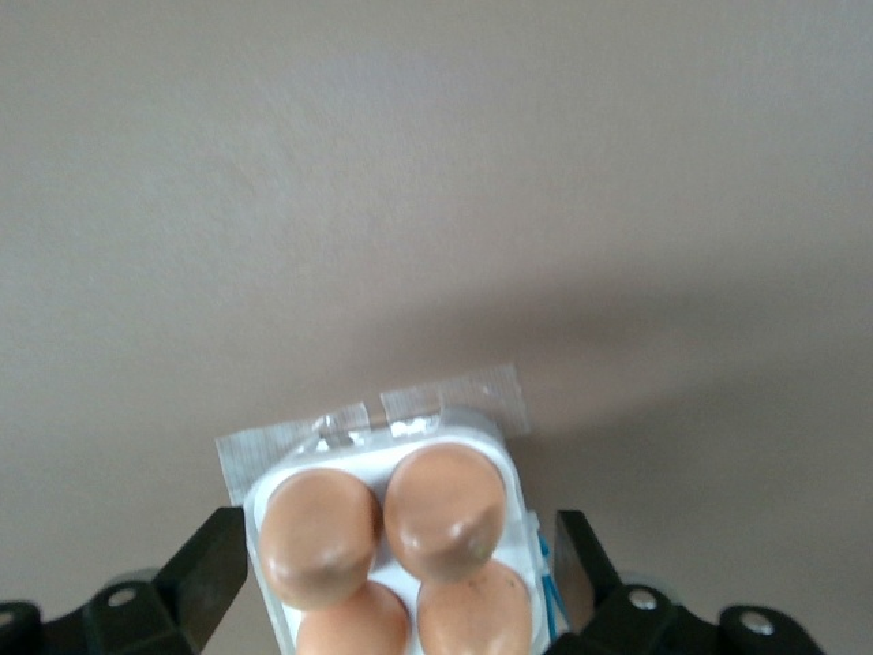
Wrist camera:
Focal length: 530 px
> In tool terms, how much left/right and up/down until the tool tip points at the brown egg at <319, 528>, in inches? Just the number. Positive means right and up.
(-1.1, -0.2)
